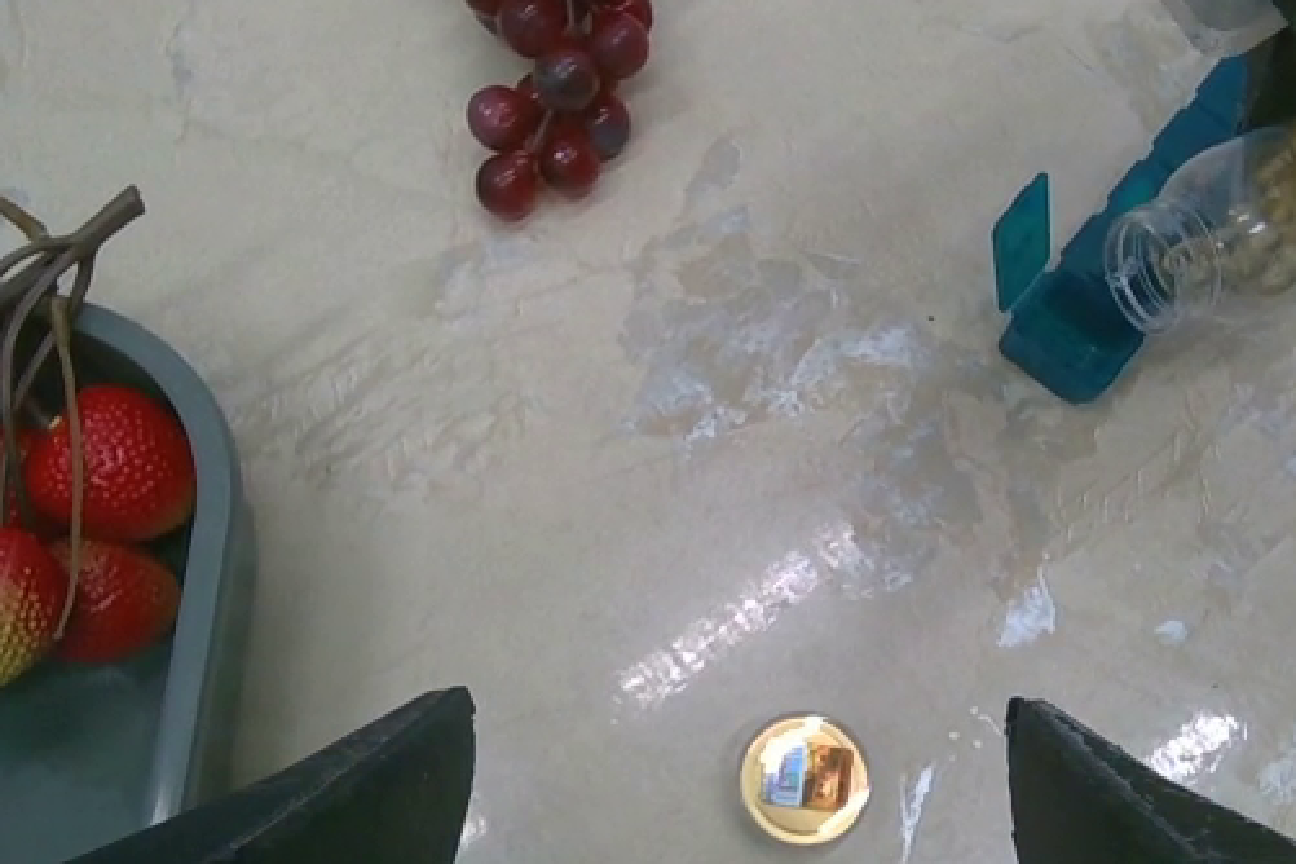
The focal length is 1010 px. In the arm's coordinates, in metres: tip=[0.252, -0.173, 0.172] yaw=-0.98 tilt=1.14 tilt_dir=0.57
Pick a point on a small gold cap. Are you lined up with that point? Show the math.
Small gold cap: pixel (803, 769)
Going straight down, the gripper lands at: (731, 790)
Offset right in the picture ≈ 0.021 m
Offset up in the picture ≈ 0.005 m
Picture right, in the arm's axes = (cos(yaw), sin(yaw)) = (cos(-0.98), sin(-0.98)) = (0.557, -0.830)
Picture up, in the arm's axes = (-sin(yaw), cos(yaw)) = (0.830, 0.557)
Move = offset right · picture right + offset up · picture up = 0.021 · (0.557, -0.830) + 0.005 · (0.830, 0.557) = (0.016, -0.015) m
Target = tip + move = (0.252, -0.173) + (0.016, -0.015) = (0.268, -0.188) m
Distance to move = √(0.016² + (-0.015)²) = 0.022 m
Lined up (within 0.02 m)? 0.022 ≥ 0.02, so no
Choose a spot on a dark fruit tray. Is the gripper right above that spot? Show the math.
Dark fruit tray: pixel (78, 756)
Going straight down, the gripper lands at: (731, 790)
Offset right in the picture ≈ -0.186 m
Offset up in the picture ≈ 0.006 m
Picture right, in the arm's axes = (cos(yaw), sin(yaw)) = (cos(-0.98), sin(-0.98)) = (0.557, -0.830)
Picture up, in the arm's axes = (-sin(yaw), cos(yaw)) = (0.830, 0.557)
Move = offset right · picture right + offset up · picture up = -0.186 · (0.557, -0.830) + 0.006 · (0.830, 0.557) = (-0.099, 0.158) m
Target = tip + move = (0.252, -0.173) + (-0.099, 0.158) = (0.153, -0.015) m
Distance to move = √((-0.099)² + 0.158²) = 0.186 m
Lined up (within 0.02 m)? 0.186 ≥ 0.02, so no
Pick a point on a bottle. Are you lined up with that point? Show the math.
Bottle: pixel (1261, 221)
Going straight down, the gripper lands at: (731, 790)
Offset right in the picture ≈ 0.139 m
Offset up in the picture ≈ 0.144 m
Picture right, in the arm's axes = (cos(yaw), sin(yaw)) = (cos(-0.98), sin(-0.98)) = (0.557, -0.830)
Picture up, in the arm's axes = (-sin(yaw), cos(yaw)) = (0.830, 0.557)
Move = offset right · picture right + offset up · picture up = 0.139 · (0.557, -0.830) + 0.144 · (0.830, 0.557) = (0.197, -0.035) m
Target = tip + move = (0.252, -0.173) + (0.197, -0.035) = (0.449, -0.208) m
Distance to move = √(0.197² + (-0.035)²) = 0.200 m
Lined up (within 0.02 m)? 0.200 ≥ 0.02, so no
